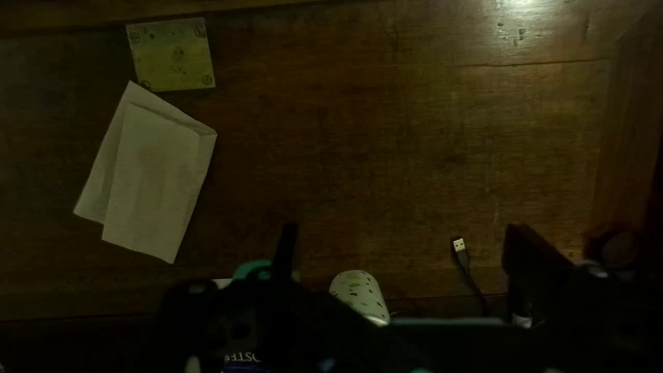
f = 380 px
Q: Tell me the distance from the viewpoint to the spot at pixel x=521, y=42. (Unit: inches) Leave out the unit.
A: 14.3
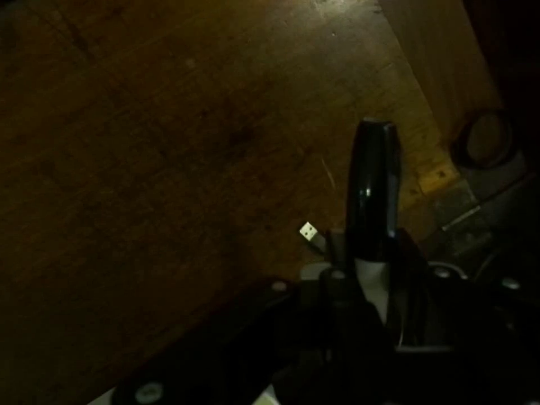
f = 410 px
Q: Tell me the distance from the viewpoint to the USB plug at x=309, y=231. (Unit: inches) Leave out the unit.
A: 14.0
